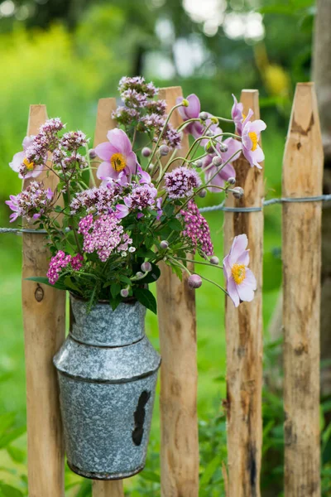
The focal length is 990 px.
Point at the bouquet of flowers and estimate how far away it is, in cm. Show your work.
Pixel: (136, 196)
Endpoints: (11, 219), (262, 151)
Size in pixels = √((262 - 11)² + (219 - 151)²) = 260 px
Real size ≈ 24.9 cm
Depth = focal length × real size / size in pixels = 990 × 24.9 / 260 = 94.8 cm
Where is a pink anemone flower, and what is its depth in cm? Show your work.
Pixel: (239, 272)
Endpoints: (237, 236), (237, 306)
Size in pixels = 306 - 236 = 70 px
Real size ≈ 6.7 cm
Depth = focal length × real size / size in pixels = 990 × 6.7 / 70 = 94.8 cm
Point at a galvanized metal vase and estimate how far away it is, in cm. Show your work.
Pixel: (107, 390)
Endpoints: (105, 478), (107, 304)
Size in pixels = √((107 - 105)² + (478 - 304)²) = 174 px
Real size ≈ 17.2 cm
Depth = focal length × real size / size in pixels = 990 × 17.2 / 174 = 97.9 cm
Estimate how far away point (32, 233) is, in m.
1.021
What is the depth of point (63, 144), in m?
0.914
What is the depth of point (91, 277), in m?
0.954
